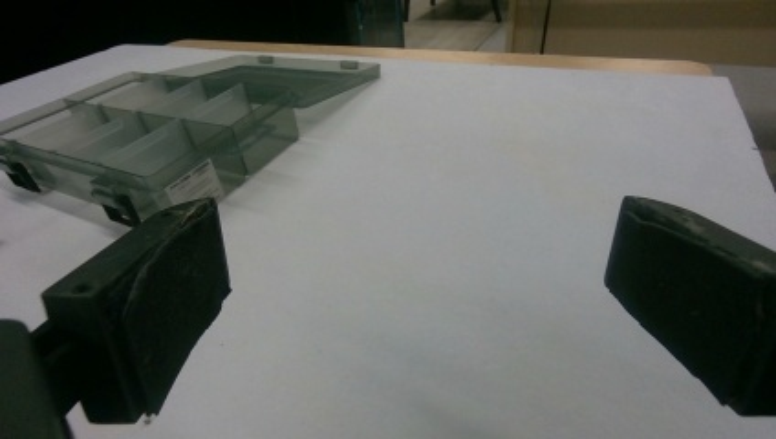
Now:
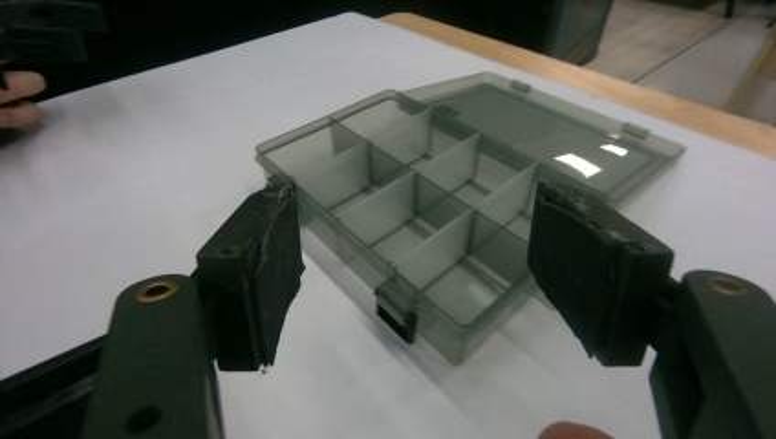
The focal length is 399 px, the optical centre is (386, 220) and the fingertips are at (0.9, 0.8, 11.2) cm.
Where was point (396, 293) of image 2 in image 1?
[103, 182]
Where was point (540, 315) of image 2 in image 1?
[257, 185]
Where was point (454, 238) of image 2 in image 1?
[172, 143]
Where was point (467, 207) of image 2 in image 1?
[178, 118]
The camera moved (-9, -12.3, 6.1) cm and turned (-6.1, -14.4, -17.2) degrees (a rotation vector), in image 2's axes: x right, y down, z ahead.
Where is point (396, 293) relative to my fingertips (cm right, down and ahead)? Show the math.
Match in image 1: (103, 182)
Lens distortion: small
With the camera's turn undone = (103, 182) rotated by (6.1, 14.4, 17.2) degrees = (254, 86)
Shift in y = 86 - 293 = -207 px
Pixels from centre = 86 - 220 = -134 px
Depth = (focal length * move down - pixels from centre * move ahead) / shift = (399 * (-12.3) - (-134) * 6.1) / (-207) = (-4907.7 - (-817.4)) / (-207) = -4090.3 / (-207) = 19.8 cm
Right of the camera = (x - centre x) * depth / focal length = (396 - 386) * 19.8 / 399 = 0.5 cm
Down from the camera = (y - centre y) * depth / focal length = (293 - 220) * 19.8 / 399 = 3.6 cm
From the fingertips = (right, down, depth) - fingertips = (0.5, 3.6, 19.8) - (0.9, 0.8, 11.2) = (-0.4, 2.8, 8.6) cm
Would the fingertips close on that exact spot? no
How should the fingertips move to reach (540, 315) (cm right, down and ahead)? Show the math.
Match in image 1: (257, 185)
Lens distortion: small
With the camera's turn undone = (257, 185) rotated by (6.1, 14.4, 17.2) degrees = (380, 123)
Shift in y = 123 - 315 = -192 px
Pixels from centre = 123 - 220 = -97 px
Depth = (focal length * move down - pixels from centre * move ahead) / shift = (399 * (-12.3) - (-97) * 6.1) / (-192) = (-4907.7 - (-591.7)) / (-192) = -4316 / (-192) = 22.5 cm
Right of the camera = (x - centre x) * depth / focal length = (540 - 386) * 22.5 / 399 = 8.7 cm
Down from the camera = (y - centre y) * depth / focal length = (315 - 220) * 22.5 / 399 = 5.4 cm
From the fingertips = (right, down, depth) - fingertips = (8.7, 5.4, 22.5) - (0.9, 0.8, 11.2) = (7.8, 4.6, 11.3) cm
Would the fingertips close on that exact spot? no
